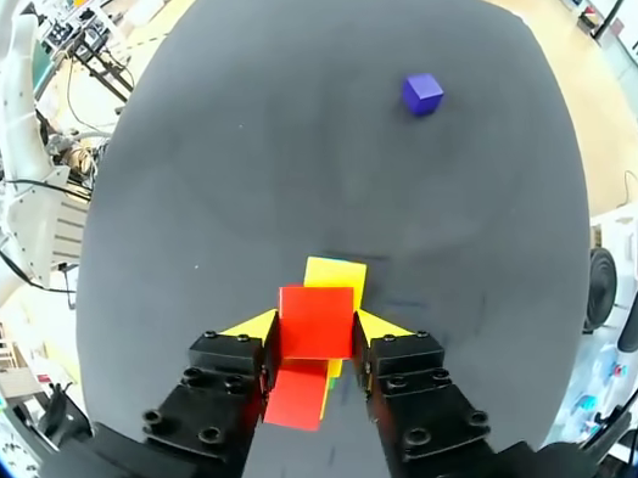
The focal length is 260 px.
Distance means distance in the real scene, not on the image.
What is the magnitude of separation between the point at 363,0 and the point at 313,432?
0.559 m

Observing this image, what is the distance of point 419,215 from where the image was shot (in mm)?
216

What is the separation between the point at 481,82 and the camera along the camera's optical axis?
8.90 inches

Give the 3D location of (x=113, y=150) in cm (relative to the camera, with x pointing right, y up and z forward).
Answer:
(-29.7, 12.0, 26.6)

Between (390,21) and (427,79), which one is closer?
(427,79)

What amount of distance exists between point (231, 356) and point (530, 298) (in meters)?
0.272

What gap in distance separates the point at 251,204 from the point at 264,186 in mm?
21

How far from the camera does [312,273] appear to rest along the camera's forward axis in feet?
0.417

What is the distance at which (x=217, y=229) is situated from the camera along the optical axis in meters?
0.233

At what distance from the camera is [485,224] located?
0.208 meters

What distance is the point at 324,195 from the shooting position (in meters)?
0.227

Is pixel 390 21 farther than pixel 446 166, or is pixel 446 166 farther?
pixel 390 21

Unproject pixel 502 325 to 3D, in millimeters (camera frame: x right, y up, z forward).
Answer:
(176, -88, 193)

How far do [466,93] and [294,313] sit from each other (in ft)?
0.971

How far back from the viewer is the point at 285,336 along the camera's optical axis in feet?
0.319

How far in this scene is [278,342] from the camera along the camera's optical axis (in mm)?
95

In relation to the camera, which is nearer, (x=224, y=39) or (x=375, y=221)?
(x=375, y=221)
